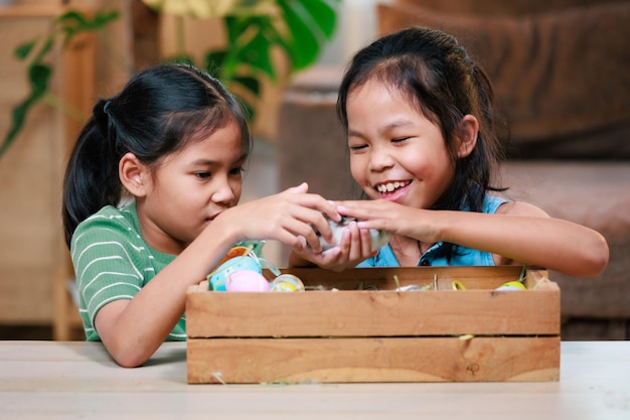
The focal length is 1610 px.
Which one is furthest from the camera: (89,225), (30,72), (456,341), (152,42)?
(152,42)

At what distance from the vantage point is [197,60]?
25.6 feet

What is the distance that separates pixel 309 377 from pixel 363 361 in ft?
0.21

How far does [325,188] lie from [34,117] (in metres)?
1.13

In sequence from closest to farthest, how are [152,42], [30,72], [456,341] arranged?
[456,341] → [30,72] → [152,42]

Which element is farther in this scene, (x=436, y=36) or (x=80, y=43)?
(x=80, y=43)

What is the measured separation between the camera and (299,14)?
6.10 metres

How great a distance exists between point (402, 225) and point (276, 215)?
0.17 m

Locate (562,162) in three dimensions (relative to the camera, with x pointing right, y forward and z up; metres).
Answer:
(0.82, 5.37, 0.16)

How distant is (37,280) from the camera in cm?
554

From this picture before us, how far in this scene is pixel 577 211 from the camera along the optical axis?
4.24 meters

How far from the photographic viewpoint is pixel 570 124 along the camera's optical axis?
5440mm

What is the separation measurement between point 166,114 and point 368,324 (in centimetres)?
81

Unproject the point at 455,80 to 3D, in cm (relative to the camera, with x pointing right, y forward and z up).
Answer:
(23, 262, 21)

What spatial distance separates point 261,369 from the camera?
183 cm

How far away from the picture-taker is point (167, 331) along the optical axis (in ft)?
6.55

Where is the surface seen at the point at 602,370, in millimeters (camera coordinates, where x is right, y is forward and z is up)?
(343, 1925, -191)

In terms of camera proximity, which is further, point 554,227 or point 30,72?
point 30,72

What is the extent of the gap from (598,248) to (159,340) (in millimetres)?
601

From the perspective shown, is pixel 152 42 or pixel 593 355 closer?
pixel 593 355

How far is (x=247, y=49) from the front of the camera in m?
6.03

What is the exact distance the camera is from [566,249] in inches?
82.9

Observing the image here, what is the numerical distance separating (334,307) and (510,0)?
4427 mm
